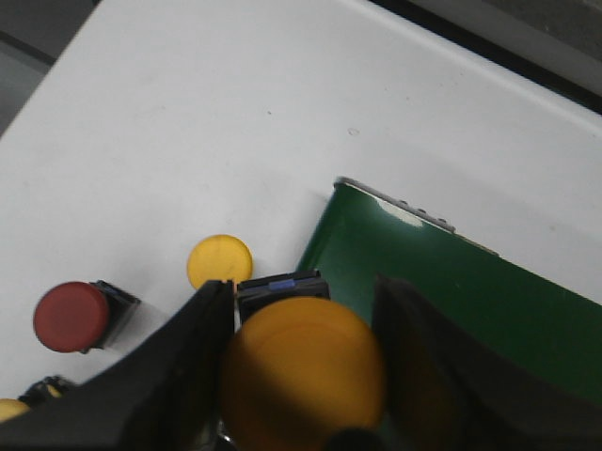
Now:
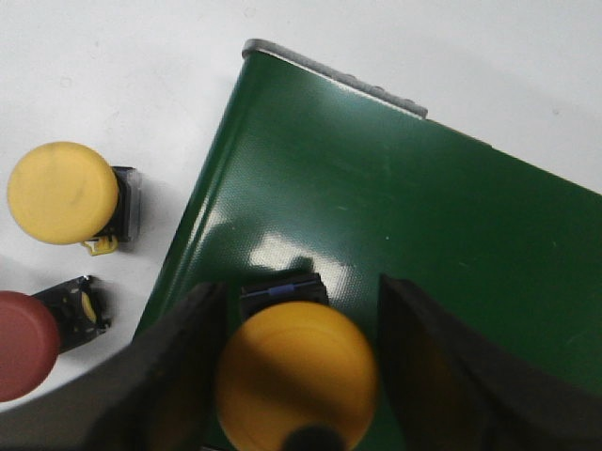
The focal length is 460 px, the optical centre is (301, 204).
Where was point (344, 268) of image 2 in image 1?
hidden
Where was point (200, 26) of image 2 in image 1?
[296, 154]
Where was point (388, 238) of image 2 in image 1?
hidden
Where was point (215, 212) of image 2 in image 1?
hidden
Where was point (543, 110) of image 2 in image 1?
[543, 227]
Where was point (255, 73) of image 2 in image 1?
[341, 198]
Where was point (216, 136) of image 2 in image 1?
[314, 236]
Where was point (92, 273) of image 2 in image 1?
hidden
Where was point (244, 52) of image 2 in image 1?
[335, 183]
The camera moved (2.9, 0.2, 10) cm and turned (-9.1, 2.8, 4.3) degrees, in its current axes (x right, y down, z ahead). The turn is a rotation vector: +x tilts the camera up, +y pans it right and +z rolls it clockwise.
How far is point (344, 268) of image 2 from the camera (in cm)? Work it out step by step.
Same point in image 1: hidden, so can't triangulate
Depth by eye: about 18.6 cm
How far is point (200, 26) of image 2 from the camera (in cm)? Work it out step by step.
Same point in image 1: (296, 154)
Lens distortion: small
Corrected for the turn = (296, 154) rotated by (9.1, -2.8, -4.3) degrees = (266, 79)
Parallax in x = 266 - 200 = 66 px
Pixels from centre = 266 - 301 = -35 px
Depth = (focal length * move right - pixels from centre * move ahead) / parallax = (460 * 2.9 - (-35) * 10) / 66 = (1334 - (-350)) / 66 = 1684 / 66 = 25.5 cm
